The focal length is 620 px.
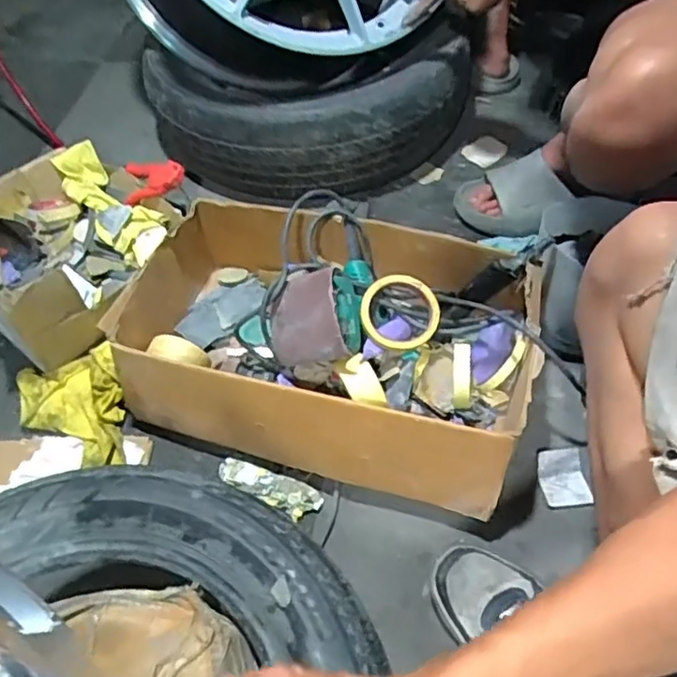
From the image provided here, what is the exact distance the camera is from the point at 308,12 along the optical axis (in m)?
1.295

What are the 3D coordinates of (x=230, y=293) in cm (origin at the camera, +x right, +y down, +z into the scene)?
(-15.9, -6.5, 91.2)

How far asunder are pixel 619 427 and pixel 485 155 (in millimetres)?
737

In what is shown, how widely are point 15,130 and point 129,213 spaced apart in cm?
38.4

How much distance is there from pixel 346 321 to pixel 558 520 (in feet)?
1.100

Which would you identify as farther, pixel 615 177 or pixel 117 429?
pixel 117 429

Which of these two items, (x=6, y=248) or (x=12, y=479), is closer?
(x=12, y=479)

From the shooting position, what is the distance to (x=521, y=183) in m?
0.964

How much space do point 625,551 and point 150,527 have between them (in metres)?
0.433

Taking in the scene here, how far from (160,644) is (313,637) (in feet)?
0.411

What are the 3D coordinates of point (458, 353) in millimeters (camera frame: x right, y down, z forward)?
(150, 19, 774)

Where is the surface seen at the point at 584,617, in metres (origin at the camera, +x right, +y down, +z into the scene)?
(0.129, 0.146, 0.325)

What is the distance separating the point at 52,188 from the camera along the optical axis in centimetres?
103.4

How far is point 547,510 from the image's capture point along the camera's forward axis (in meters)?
0.724

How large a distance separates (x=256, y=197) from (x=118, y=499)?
594 mm

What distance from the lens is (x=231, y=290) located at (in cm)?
91.5

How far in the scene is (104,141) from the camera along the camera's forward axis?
1227mm

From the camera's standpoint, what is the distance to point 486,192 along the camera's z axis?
98.9 cm

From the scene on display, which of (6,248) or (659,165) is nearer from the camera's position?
(659,165)

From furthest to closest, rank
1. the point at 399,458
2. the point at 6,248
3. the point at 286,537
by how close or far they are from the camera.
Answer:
the point at 6,248, the point at 399,458, the point at 286,537

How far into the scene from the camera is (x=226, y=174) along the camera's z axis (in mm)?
1005

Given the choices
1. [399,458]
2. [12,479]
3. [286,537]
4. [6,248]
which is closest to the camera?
[286,537]

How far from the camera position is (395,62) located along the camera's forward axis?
1073 mm
